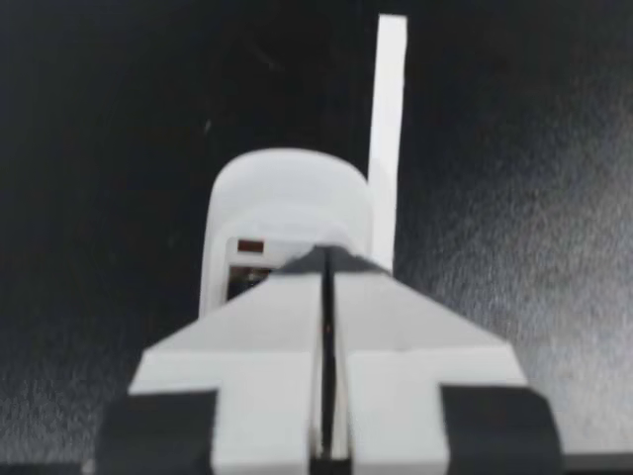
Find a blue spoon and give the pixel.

I can't see the blue spoon here.

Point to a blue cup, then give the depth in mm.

The camera can't see the blue cup from here.

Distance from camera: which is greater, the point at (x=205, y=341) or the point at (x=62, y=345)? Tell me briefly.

The point at (x=62, y=345), by depth.

